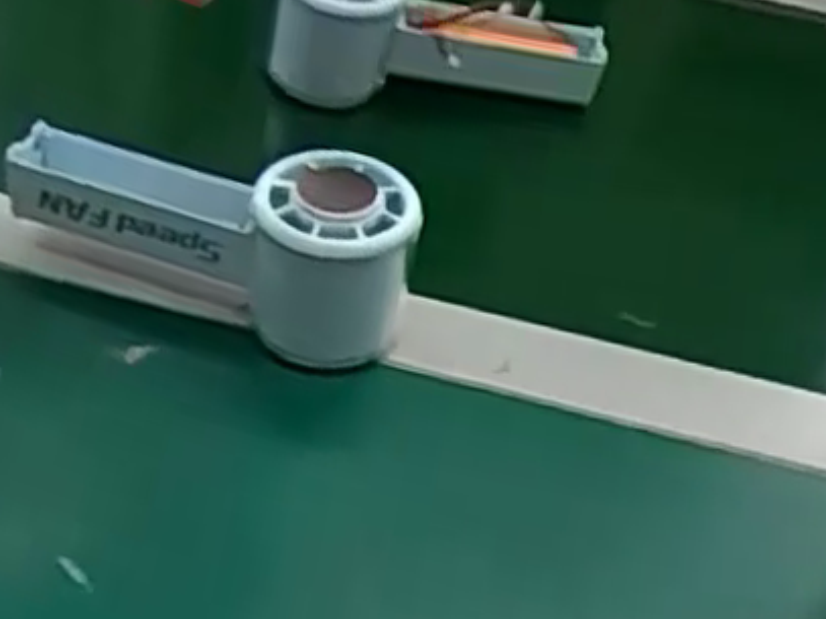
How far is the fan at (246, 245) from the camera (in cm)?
50.3
